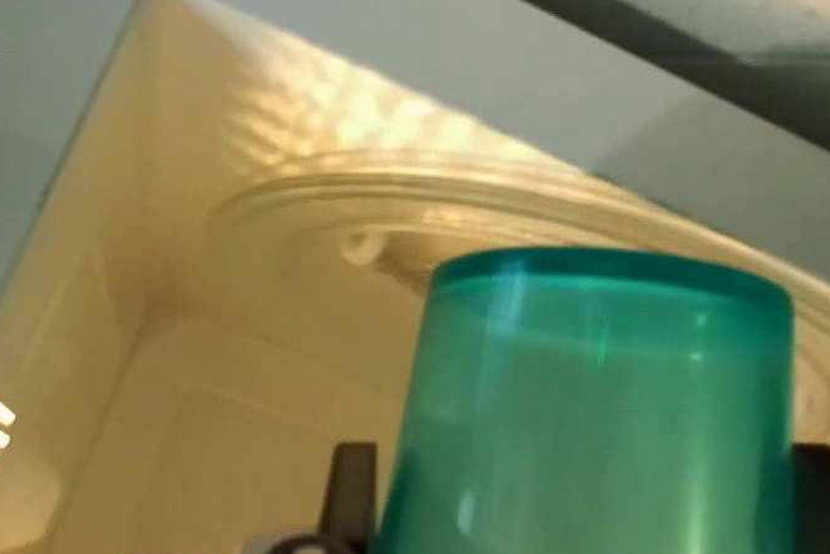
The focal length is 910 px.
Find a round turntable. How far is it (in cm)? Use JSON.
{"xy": [306, 203], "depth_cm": 24.8}
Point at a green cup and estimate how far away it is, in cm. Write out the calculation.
Pixel: (586, 485)
Endpoints: (397, 464), (792, 472)
Size in the image = sqrt((792 - 397)^2 + (472 - 464)^2) = 395 px
Actual size: about 6.7 cm
Depth = focal length * actual size / size in the image = 910 * 6.7 / 395 = 15.4 cm
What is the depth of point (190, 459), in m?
0.423
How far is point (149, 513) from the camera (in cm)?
41.8
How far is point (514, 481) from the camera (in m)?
0.147
